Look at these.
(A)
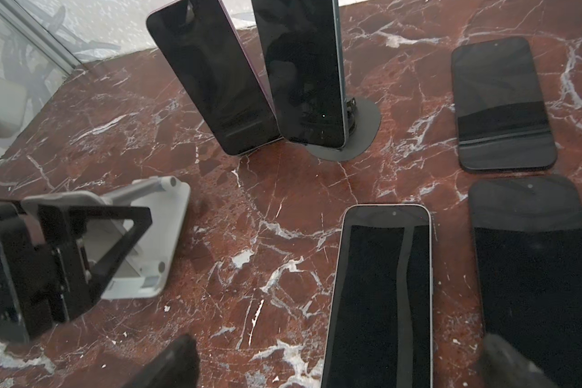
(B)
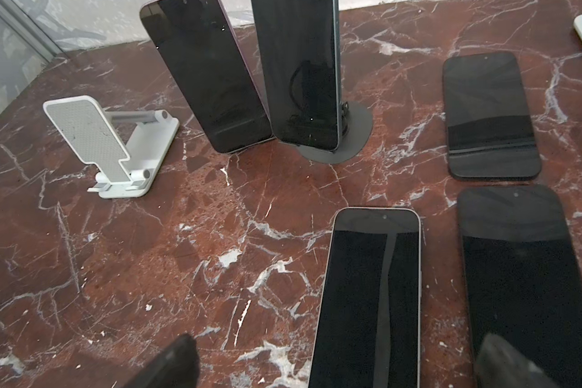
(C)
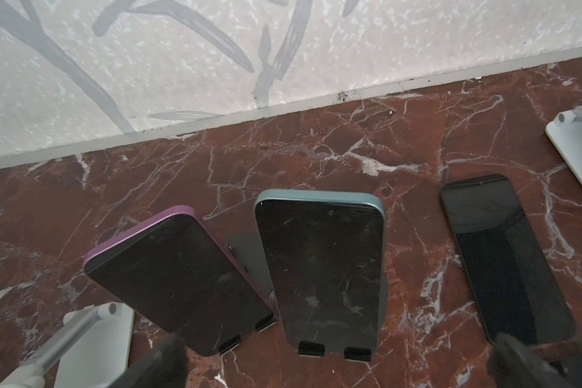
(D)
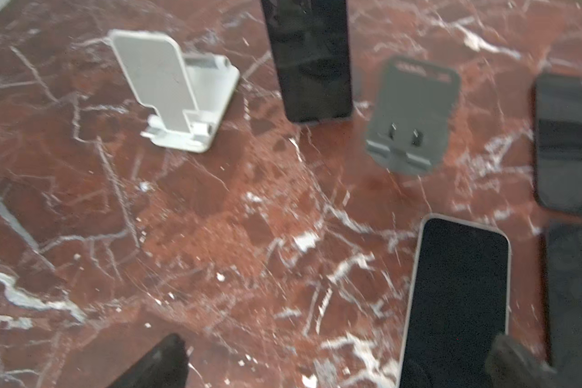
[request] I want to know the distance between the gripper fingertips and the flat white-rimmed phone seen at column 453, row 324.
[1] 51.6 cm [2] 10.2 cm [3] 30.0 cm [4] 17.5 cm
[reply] 4
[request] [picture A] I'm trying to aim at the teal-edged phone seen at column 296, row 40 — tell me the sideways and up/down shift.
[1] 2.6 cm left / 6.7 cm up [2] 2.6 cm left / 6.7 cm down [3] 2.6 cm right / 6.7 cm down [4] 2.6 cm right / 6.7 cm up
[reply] 1
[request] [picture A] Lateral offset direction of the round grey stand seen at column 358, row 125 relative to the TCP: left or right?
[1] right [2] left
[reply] 1
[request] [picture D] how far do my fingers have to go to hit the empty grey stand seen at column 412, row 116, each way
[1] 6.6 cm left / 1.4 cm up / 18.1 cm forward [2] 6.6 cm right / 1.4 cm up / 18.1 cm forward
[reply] 2
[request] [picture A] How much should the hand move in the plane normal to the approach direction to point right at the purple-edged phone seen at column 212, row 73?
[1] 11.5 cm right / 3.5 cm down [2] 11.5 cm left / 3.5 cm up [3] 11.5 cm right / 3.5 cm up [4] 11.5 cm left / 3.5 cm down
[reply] 2
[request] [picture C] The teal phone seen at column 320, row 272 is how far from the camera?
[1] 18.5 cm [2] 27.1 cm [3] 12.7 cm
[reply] 1
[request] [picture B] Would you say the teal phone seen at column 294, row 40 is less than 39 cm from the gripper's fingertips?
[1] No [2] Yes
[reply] 2
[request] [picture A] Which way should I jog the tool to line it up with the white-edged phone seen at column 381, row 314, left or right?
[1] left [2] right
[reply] 2
